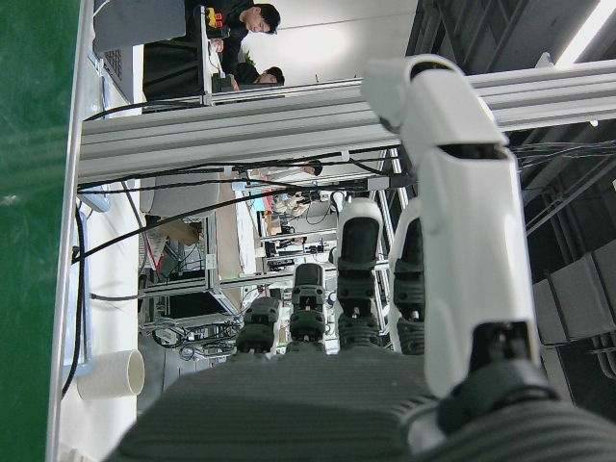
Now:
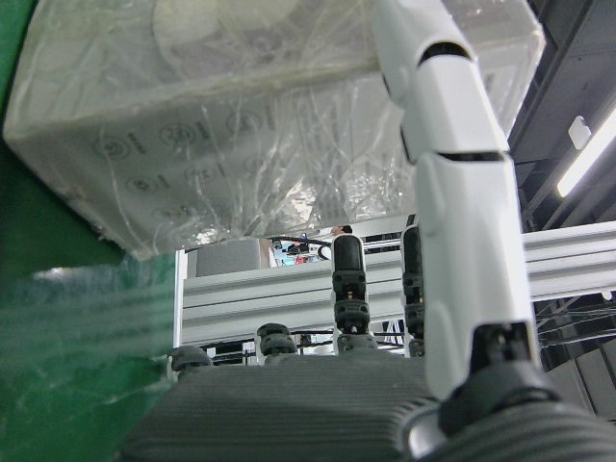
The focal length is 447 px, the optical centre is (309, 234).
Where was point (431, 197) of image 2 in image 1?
moved
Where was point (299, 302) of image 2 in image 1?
[207, 138]
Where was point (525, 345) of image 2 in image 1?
on the gripper
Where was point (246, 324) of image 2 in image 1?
[160, 157]
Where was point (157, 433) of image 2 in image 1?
on the gripper
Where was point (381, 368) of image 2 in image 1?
on the gripper
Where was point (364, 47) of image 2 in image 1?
out of view
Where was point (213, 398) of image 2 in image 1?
on the gripper
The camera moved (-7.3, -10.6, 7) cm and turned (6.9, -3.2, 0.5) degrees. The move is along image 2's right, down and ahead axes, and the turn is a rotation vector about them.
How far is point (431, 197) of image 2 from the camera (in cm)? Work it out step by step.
Same point in image 1: it moved, so can't triangulate
Estimated depth ~ 8.5 cm
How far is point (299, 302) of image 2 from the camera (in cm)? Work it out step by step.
Same point in image 1: (207, 138)
Lens distortion: small
With the camera's turn undone = (207, 138) rotated by (-6.9, 3.2, -0.5) degrees = (234, 195)
Parallax in y = 195 - 302 = -107 px
Pixels from centre = 195 - 234 = -39 px
Depth = (focal length * move down - pixels from centre * move ahead) / parallax = (447 * (-10.6) - (-39) * 7) / (-107) = (-4738.2 - (-273)) / (-107) = -4465.2 / (-107) = 41.7 cm
